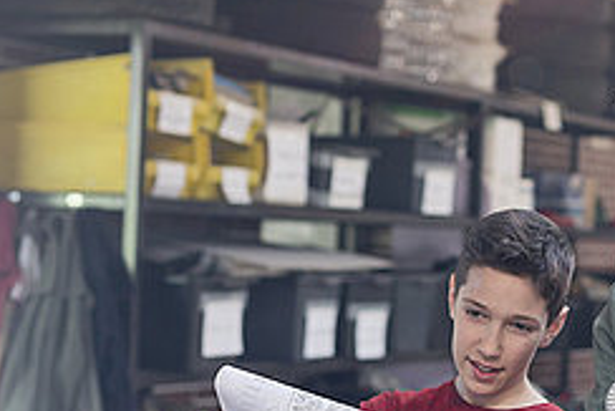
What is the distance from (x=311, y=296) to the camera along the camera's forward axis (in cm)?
517

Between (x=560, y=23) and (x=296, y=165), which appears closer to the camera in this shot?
(x=296, y=165)

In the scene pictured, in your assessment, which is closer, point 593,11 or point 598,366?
point 598,366

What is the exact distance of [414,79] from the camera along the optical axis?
5.84m

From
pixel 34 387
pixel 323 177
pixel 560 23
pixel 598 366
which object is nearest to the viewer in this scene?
pixel 598 366

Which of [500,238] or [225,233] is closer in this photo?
[500,238]

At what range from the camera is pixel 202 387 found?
550 centimetres

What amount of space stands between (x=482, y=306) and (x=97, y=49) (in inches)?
111

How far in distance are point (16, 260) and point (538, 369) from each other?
3033 mm

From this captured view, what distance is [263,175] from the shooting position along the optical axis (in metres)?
5.13

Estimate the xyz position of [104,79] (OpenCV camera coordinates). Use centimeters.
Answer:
(-61, -38, 474)

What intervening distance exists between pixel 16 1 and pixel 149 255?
89 cm

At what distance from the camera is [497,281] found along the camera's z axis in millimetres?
2598

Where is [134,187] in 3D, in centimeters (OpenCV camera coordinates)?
(-50, -5, 456)

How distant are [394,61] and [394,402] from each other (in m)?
3.58

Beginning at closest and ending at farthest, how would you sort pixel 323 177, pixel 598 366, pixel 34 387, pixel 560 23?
1. pixel 598 366
2. pixel 34 387
3. pixel 323 177
4. pixel 560 23

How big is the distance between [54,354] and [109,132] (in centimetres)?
69

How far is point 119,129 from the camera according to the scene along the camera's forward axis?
4.69 metres

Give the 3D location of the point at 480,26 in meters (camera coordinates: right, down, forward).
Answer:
(0.73, -0.76, 6.54)

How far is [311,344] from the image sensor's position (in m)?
5.21

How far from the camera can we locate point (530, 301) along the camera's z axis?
258cm

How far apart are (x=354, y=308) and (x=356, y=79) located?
869 millimetres

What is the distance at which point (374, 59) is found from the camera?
18.6 ft
